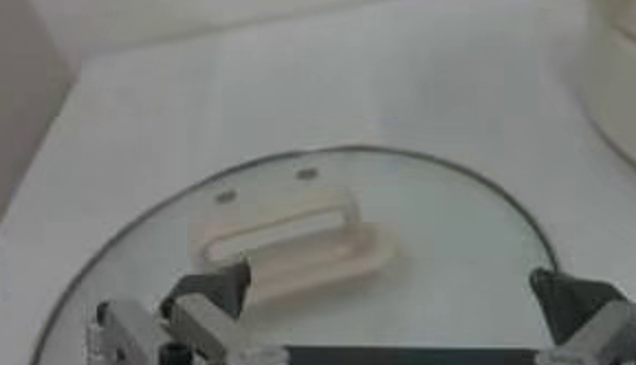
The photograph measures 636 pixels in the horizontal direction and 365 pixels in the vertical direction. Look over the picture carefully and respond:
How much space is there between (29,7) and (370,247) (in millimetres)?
490

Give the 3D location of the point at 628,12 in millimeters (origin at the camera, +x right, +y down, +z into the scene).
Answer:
(165, -90, 369)

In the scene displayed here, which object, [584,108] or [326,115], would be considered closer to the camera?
[584,108]

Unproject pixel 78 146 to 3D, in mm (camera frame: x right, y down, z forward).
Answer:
(-191, -30, 592)

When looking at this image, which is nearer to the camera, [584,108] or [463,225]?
[463,225]

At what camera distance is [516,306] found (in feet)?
1.196

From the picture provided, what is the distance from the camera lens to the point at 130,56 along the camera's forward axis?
0.716m

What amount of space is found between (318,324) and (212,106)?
0.271 m

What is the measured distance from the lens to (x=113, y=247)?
1.547 ft

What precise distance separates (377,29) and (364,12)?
45 mm

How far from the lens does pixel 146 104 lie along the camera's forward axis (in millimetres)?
628

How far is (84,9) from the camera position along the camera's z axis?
0.704m

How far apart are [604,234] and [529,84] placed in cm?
17.0

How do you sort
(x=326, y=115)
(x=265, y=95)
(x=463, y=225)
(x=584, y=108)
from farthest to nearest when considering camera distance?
1. (x=265, y=95)
2. (x=326, y=115)
3. (x=584, y=108)
4. (x=463, y=225)

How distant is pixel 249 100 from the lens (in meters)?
0.598

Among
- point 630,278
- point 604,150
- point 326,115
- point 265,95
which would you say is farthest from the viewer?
point 265,95

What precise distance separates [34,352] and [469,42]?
39.8cm

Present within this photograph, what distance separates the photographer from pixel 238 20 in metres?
0.714

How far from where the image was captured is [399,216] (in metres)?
0.435

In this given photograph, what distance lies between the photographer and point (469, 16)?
0.644 metres

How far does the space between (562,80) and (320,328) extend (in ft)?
0.913

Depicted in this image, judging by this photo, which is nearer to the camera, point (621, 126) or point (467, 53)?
point (621, 126)

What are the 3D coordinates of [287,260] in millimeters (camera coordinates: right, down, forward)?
(-15, 38, 371)
